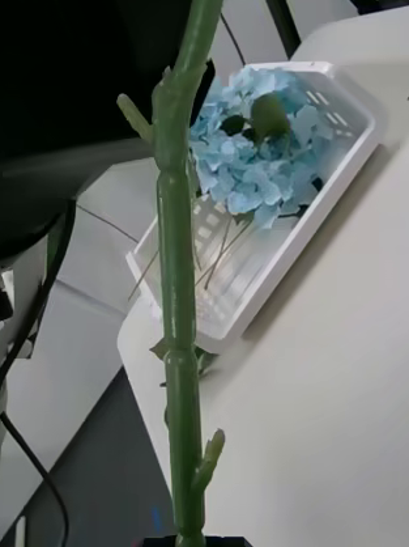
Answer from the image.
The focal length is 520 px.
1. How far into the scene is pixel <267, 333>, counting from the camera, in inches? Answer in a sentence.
Relative to the camera, pixel <267, 333> sits at a depth of 25.5 inches.
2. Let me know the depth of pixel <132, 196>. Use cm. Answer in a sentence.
The z-distance from the camera to pixel <132, 196> is 221.4 centimeters.
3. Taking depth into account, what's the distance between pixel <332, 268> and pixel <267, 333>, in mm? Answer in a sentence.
Pixel <332, 268> and pixel <267, 333> sit about 114 millimeters from each other.
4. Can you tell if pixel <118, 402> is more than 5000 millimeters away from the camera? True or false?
False.
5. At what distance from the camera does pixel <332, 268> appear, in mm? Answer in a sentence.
The distance from the camera to pixel <332, 268> is 607 millimeters.
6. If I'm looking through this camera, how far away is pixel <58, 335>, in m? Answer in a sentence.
Seen from the camera, pixel <58, 335> lies at a depth of 2.416 meters.
